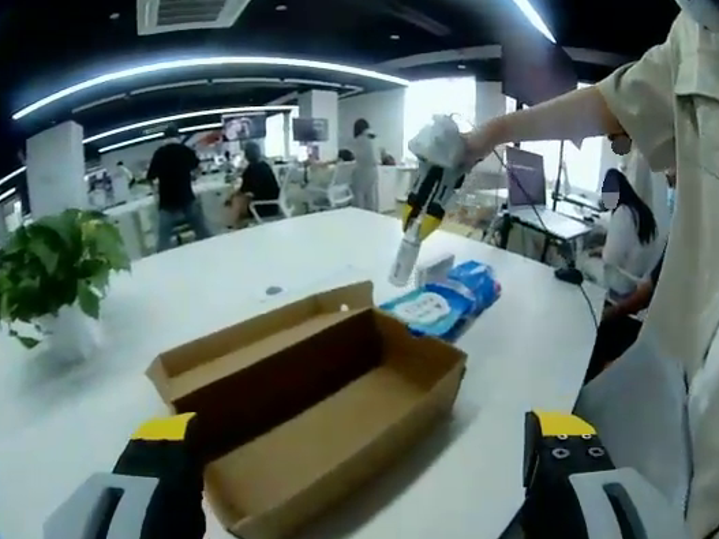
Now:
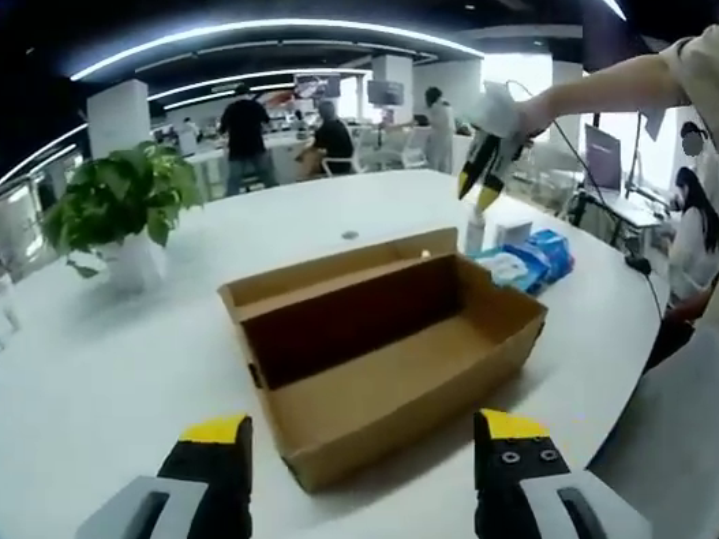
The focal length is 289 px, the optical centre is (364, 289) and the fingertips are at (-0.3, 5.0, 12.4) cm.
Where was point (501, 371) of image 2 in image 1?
[426, 420]
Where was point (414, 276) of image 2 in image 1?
[334, 334]
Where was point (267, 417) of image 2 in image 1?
[209, 490]
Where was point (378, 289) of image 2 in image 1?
[298, 355]
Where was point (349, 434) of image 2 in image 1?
[290, 498]
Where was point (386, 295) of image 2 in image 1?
[307, 358]
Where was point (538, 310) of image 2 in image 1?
[457, 356]
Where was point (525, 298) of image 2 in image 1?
[443, 345]
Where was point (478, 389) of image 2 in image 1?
[410, 437]
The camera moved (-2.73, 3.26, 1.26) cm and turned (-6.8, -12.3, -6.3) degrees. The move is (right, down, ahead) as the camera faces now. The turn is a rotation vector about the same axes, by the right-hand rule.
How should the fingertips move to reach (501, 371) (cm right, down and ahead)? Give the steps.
Same point in image 1: (426, 420)
Lens distortion: too large to triangulate
Depth by eye ~ 27.0 cm
Right of the camera ~ 14.4 cm
Down from the camera ~ 8.6 cm
Offset = (right, down, depth) - fingertips = (14.4, 8.6, 27.0) - (-0.3, 5.0, 12.4) = (14.7, 3.6, 14.6) cm
Between the fingers? no
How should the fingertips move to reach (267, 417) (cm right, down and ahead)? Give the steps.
Same point in image 1: (209, 490)
Lens distortion: too large to triangulate
Depth by eye ~ 18.4 cm
Right of the camera ~ -6.9 cm
Down from the camera ~ 9.2 cm
Offset = (right, down, depth) - fingertips = (-6.9, 9.2, 18.4) - (-0.3, 5.0, 12.4) = (-6.6, 4.2, 6.0) cm
Between the fingers? no
